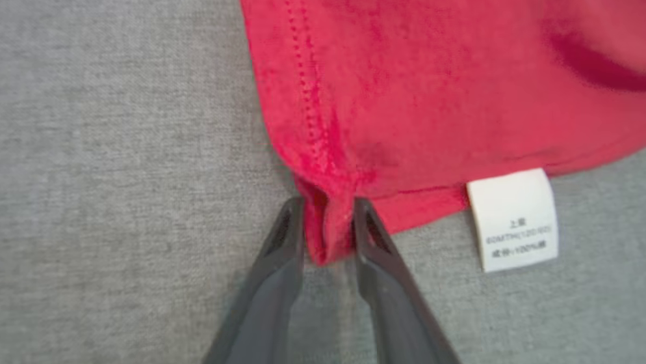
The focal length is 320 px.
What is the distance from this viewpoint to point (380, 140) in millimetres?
95

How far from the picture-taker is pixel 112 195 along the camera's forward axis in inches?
3.56

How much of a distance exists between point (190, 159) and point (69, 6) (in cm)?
6.8

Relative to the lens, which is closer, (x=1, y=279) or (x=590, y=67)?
(x=1, y=279)

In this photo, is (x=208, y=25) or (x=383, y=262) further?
(x=208, y=25)

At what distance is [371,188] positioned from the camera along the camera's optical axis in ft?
0.324

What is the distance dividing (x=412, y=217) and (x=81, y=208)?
0.095 m

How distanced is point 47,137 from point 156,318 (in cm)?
6.0

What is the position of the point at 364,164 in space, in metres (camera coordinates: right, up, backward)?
(0.012, 0.005, -0.097)

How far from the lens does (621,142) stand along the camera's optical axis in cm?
11.6

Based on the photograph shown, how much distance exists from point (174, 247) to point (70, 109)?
52mm

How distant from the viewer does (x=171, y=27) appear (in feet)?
0.342

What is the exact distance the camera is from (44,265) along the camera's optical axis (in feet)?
0.278

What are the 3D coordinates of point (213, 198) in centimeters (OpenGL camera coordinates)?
(-3.2, -0.5, -9.4)

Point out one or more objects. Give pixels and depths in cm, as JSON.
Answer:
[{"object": "small white label", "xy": [515, 221], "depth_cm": 10.2}]

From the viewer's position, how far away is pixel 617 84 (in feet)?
0.369

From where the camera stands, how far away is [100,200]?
90 millimetres
